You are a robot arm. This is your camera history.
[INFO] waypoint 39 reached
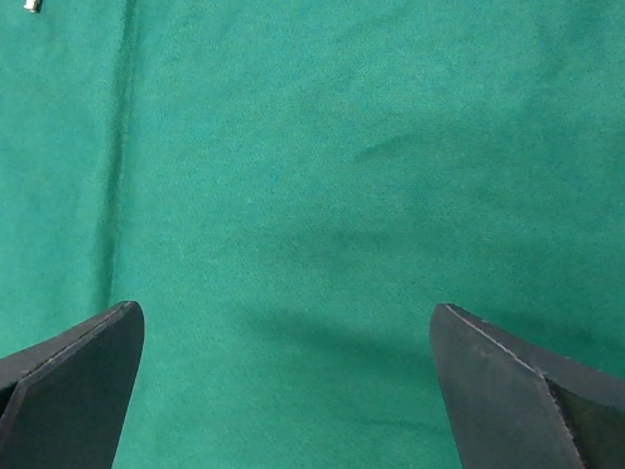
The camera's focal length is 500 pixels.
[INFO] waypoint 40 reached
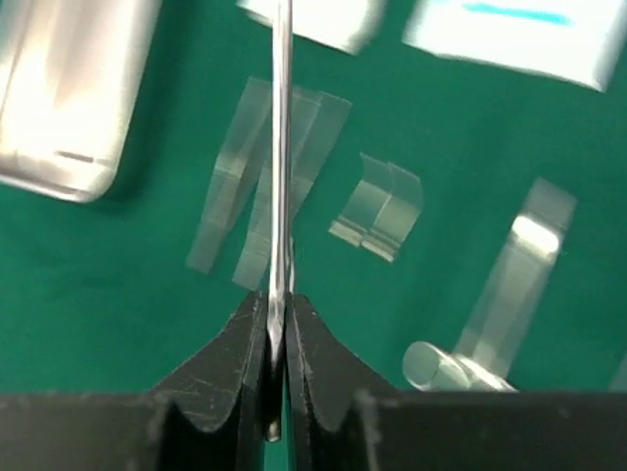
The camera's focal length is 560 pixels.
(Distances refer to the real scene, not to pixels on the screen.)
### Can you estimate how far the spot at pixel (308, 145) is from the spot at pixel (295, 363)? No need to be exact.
roughly 11 inches

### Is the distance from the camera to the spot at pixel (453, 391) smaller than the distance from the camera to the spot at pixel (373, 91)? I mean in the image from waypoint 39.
yes

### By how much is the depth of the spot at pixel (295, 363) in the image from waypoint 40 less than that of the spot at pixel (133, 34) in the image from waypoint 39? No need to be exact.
5 inches

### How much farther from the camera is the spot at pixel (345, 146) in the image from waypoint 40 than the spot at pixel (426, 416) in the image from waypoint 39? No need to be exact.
6 inches

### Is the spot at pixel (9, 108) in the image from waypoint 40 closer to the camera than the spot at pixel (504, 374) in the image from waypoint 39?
no

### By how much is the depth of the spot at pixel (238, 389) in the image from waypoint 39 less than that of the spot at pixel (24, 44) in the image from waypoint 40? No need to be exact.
9 inches

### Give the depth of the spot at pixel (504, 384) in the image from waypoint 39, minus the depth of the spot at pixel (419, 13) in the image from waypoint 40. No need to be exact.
-9 inches

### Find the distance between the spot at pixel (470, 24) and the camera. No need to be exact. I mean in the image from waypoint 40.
roughly 12 inches

